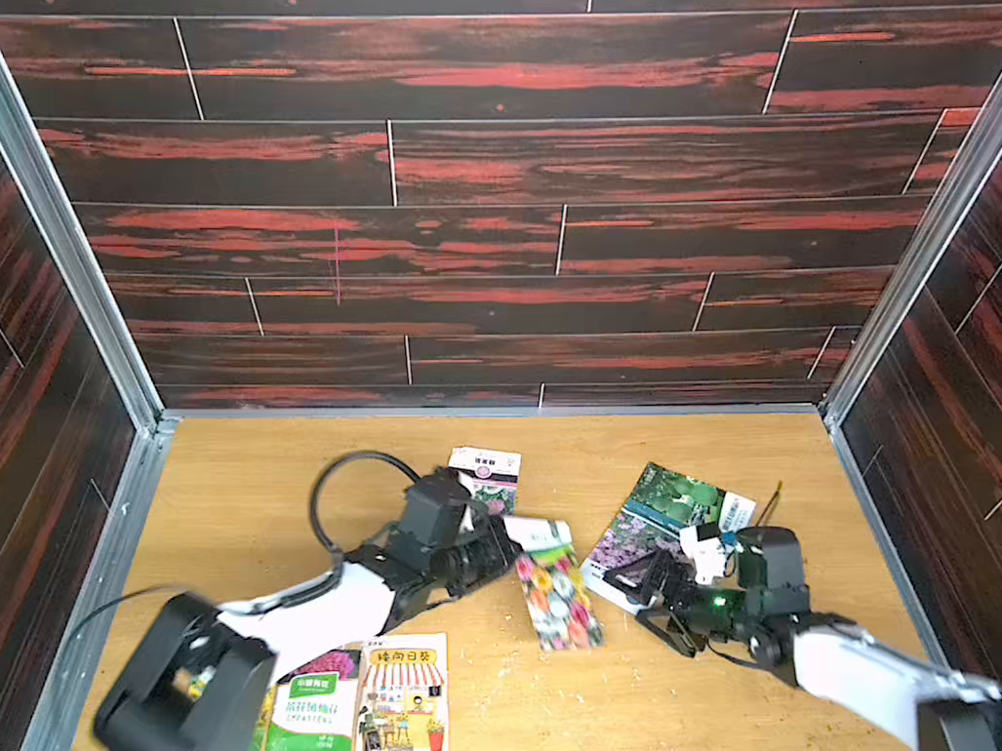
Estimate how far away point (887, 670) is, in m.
0.556
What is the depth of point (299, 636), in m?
0.545
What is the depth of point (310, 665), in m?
0.929
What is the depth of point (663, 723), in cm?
89.2
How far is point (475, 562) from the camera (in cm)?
79.7
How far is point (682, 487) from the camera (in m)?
1.125
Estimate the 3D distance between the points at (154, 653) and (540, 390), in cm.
85.5
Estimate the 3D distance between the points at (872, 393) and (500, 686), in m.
0.776
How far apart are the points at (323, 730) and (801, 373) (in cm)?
95.2
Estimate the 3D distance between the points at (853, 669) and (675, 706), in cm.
35.2
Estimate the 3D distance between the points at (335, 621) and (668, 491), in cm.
68.5
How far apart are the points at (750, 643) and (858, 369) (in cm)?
67.0
